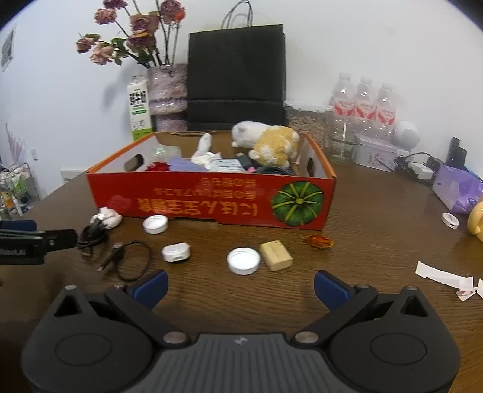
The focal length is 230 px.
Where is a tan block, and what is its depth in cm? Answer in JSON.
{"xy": [276, 255], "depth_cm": 21.6}
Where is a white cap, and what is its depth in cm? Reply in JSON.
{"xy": [244, 261], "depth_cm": 21.4}
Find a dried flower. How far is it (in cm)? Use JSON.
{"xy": [318, 242], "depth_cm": 23.4}
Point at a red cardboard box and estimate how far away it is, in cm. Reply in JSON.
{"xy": [211, 206], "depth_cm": 26.4}
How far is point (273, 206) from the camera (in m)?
0.254
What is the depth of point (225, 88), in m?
0.497
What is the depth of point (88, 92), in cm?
69.7
